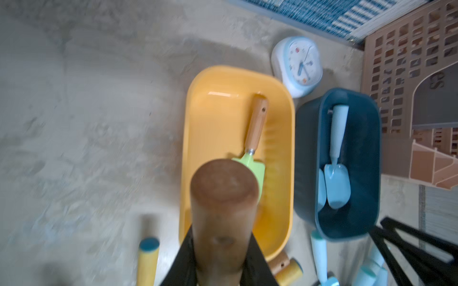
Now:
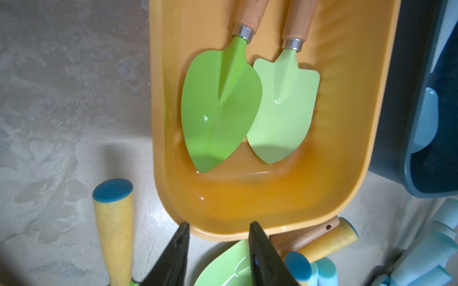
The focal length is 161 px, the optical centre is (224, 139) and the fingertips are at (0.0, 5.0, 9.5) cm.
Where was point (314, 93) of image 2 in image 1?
[263, 176]
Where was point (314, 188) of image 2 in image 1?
[267, 238]
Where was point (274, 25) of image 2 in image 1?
[240, 138]
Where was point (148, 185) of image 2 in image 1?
[165, 238]
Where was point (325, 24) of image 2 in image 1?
[267, 138]
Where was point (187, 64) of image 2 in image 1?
[199, 168]
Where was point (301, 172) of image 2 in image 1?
[262, 225]
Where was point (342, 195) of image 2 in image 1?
[280, 242]
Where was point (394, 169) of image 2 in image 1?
[313, 223]
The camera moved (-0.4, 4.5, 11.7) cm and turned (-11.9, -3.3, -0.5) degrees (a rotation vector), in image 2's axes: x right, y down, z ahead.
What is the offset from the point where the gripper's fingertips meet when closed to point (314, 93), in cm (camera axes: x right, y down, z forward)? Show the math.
Match in image 1: (263, 176)
Lens distortion: small, but non-square pixels can throw off triangulation
Depth by eye ~ 15.9 cm
Right of the camera ~ 9.0 cm
Down from the camera ~ -4.3 cm
Offset = (right, down, depth) - fingertips = (9.0, -4.3, 15.9) - (0.0, 5.0, 9.5) = (9.0, -9.3, 6.4) cm
If I closed now, would that point be between the fingertips? no
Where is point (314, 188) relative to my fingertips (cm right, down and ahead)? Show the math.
Match in image 1: (267, 238)
Lens distortion: small
Without the rotation = (267, 238) rotated by (11.9, 3.3, 0.5) degrees = (272, 198)
Disparity in x = 272 - 314 = -42 px
Pixels from centre = 272 - 224 = 48 px
Depth = (focal length * move right - pixels from centre * move ahead) / disparity = (161 * (-0.4) - 48 * 11.7) / (-42) = (-64.4 - 561.6) / (-42) = -626 / (-42) = 14.9 cm
Right of the camera ~ 8.4 cm
Down from the camera ~ 4.3 cm
Offset = (right, down, depth) - fingertips = (8.4, 4.3, 14.9) - (0.0, 5.0, 9.5) = (8.4, -0.7, 5.4) cm
If I closed now, would that point be between the fingertips? no
